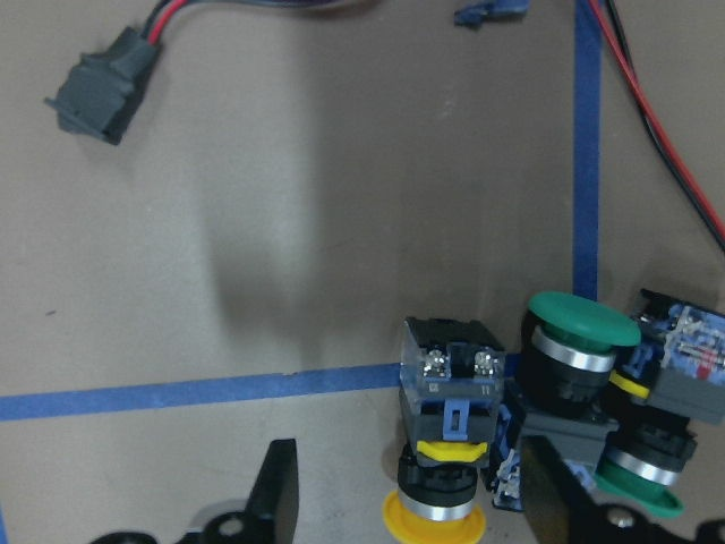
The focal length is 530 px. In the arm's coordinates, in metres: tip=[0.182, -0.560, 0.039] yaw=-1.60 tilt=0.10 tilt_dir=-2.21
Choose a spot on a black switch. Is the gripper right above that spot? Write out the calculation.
Black switch: pixel (109, 85)
Going straight down, the gripper lands at: (386, 395)
Gap right in the image ≈ -0.088 m
Gap up in the image ≈ 0.116 m
Image right, in the arm's axes = (cos(yaw), sin(yaw)) = (cos(-1.60), sin(-1.60)) = (-0.029, -1.000)
Image up, in the arm's axes = (-sin(yaw), cos(yaw)) = (1.000, -0.029)
Move = gap right · image right + gap up · image up = -0.088 · (-0.029, -1.000) + 0.116 · (1.000, -0.029) = (0.119, 0.085) m
New position = tip + move = (0.182, -0.560) + (0.119, 0.085) = (0.301, -0.475) m
Length of the move = √(0.119² + 0.085²) = 0.146 m
Lined up (within 0.02 m)? 0.146 ≥ 0.02, so no
